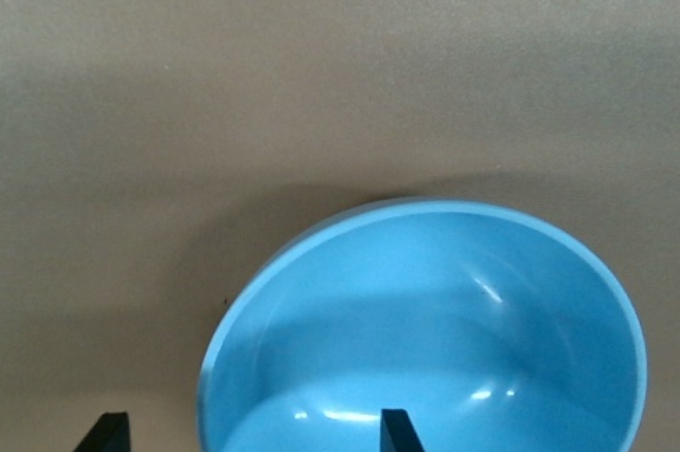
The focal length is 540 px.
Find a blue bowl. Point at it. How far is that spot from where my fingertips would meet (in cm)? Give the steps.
Where the fingertips would meet: pixel (256, 430), depth ≈ 16.4 cm
Blue bowl: pixel (462, 315), depth ≈ 19.7 cm
Forward = object depth - fingertip depth = 19.7 - 16.4 = 3.3 cm
Right of the fingertips ≈ 7.4 cm
Down from the fingertips ≈ -3.0 cm
Distance = √(forward² + right² + down²) = √(3.3² + 7.4² + (-3.0)²) = 8.6 cm
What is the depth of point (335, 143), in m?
0.19
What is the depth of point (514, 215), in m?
0.14
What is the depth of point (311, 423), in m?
0.20
